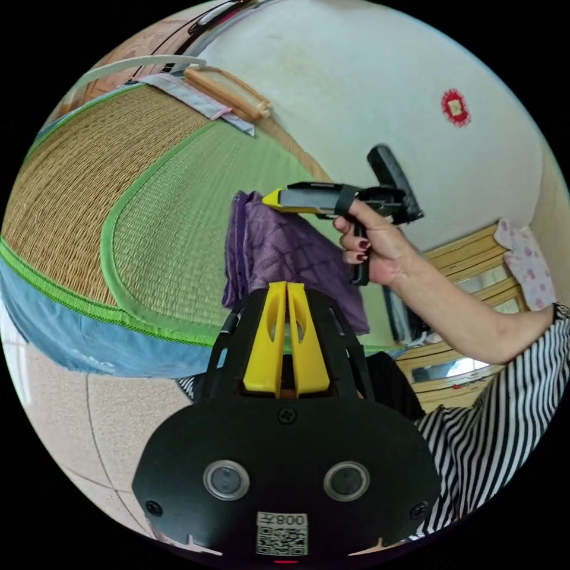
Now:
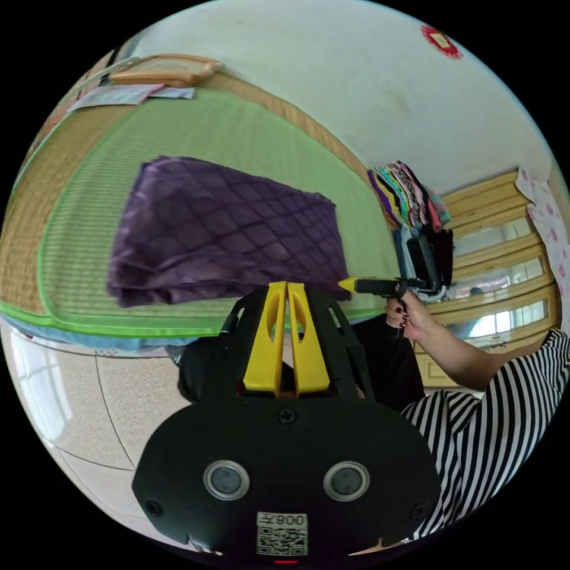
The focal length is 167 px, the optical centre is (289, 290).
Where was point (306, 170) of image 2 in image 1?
[334, 229]
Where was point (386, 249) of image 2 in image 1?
[380, 297]
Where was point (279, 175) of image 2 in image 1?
[321, 232]
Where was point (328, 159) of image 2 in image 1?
hidden
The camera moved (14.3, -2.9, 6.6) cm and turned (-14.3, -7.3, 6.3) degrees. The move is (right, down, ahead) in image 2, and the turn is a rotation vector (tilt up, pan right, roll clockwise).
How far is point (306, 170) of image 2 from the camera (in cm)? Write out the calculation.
Same point in image 1: (334, 229)
Lens distortion: too large to triangulate
Depth ≈ 39.2 cm
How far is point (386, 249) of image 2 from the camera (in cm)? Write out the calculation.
Same point in image 1: (380, 297)
Lens distortion: too large to triangulate
Depth ≈ 69.0 cm
